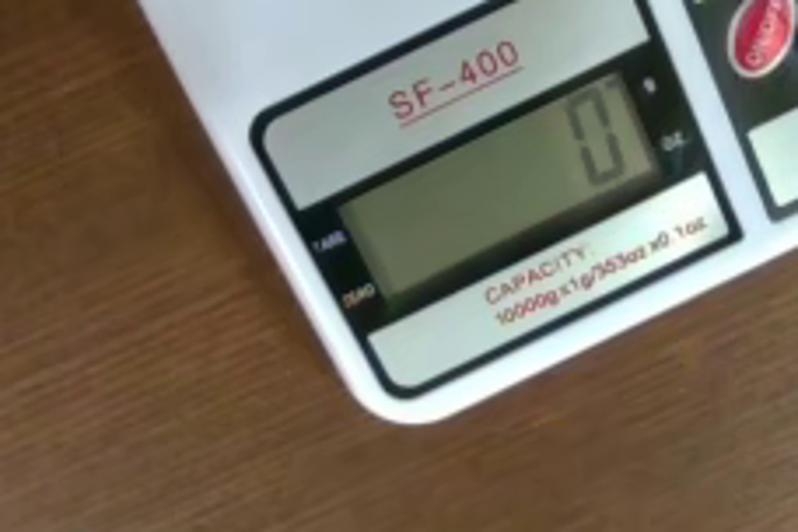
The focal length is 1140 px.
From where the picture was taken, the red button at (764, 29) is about 189 millimetres away.
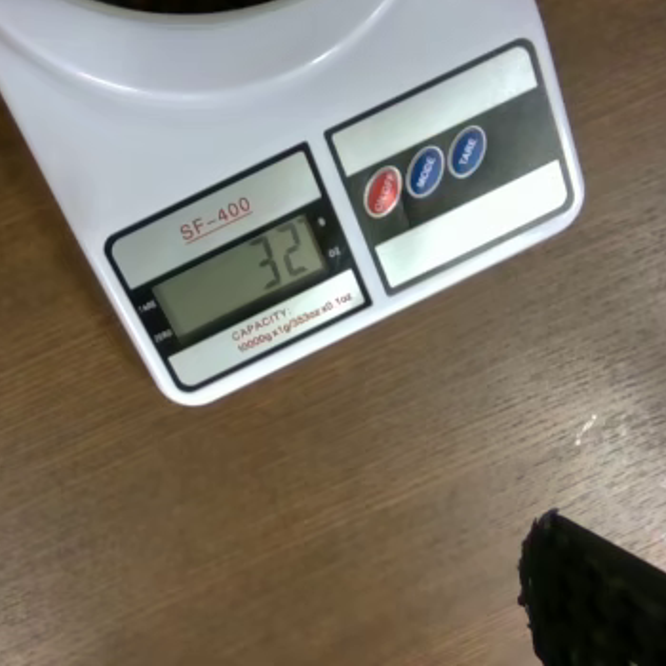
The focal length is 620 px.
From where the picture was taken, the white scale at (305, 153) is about 183 millimetres away.
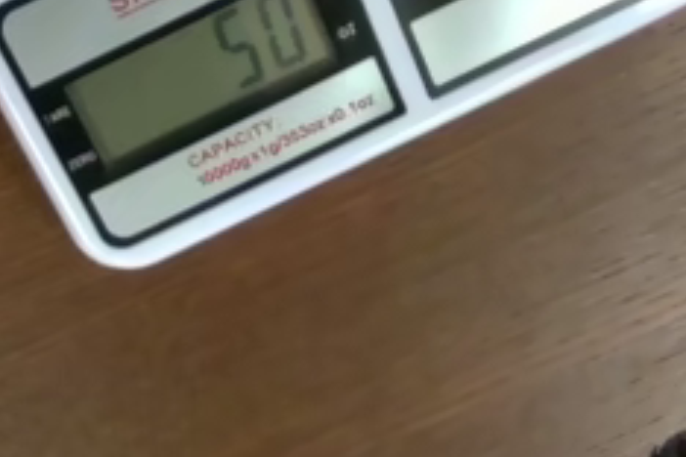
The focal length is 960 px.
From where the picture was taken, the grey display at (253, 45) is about 189 millimetres away.
